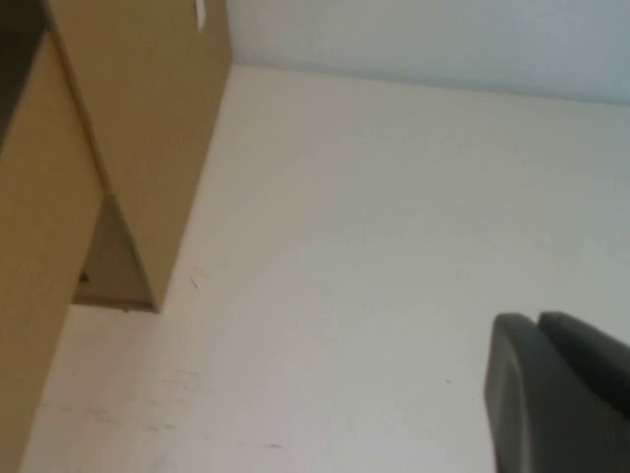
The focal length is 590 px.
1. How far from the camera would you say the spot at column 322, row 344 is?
Around 49.3 cm.
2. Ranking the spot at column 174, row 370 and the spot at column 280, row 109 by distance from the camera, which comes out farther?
The spot at column 280, row 109.
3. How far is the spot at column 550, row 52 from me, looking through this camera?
Around 65.2 cm.
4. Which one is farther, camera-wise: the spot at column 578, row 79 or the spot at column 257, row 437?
The spot at column 578, row 79.
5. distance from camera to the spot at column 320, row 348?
Around 49.1 cm.
